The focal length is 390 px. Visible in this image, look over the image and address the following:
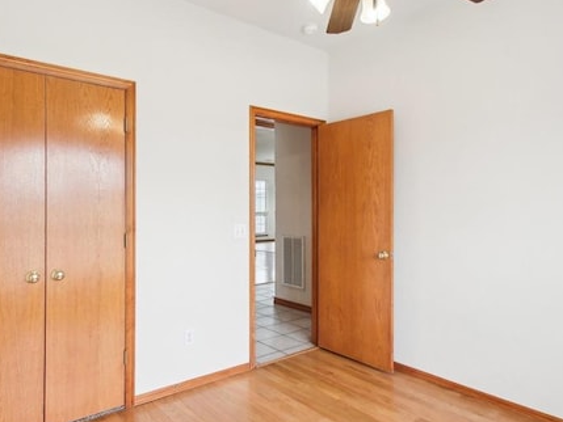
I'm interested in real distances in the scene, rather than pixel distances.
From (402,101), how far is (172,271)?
2.21 m

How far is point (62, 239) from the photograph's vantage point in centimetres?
222

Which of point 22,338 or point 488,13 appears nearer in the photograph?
point 22,338

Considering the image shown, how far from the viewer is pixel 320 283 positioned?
12.0ft

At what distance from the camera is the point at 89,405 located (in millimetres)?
2320

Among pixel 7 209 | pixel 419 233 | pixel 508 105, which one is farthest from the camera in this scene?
pixel 419 233

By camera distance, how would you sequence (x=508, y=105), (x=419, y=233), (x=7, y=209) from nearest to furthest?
(x=7, y=209) → (x=508, y=105) → (x=419, y=233)

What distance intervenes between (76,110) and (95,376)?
1.62 metres

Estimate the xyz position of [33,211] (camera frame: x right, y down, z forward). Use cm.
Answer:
(-138, 0, 211)

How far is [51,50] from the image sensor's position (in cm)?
219

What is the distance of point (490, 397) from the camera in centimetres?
269

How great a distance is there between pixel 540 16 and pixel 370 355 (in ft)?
8.51

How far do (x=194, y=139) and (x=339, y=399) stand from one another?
205 centimetres

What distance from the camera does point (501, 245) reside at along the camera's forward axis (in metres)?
2.65

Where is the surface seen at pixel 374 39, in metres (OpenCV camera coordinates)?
(0.78, -1.44, 3.38)

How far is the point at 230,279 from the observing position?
3026mm

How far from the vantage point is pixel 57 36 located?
7.23 ft

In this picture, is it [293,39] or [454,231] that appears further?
[293,39]

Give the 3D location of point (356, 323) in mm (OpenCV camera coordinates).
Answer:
(616, 938, 3333)

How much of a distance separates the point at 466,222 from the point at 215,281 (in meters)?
1.84

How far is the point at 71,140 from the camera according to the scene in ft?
7.40

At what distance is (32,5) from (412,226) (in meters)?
2.91

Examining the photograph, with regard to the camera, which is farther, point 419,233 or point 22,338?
point 419,233
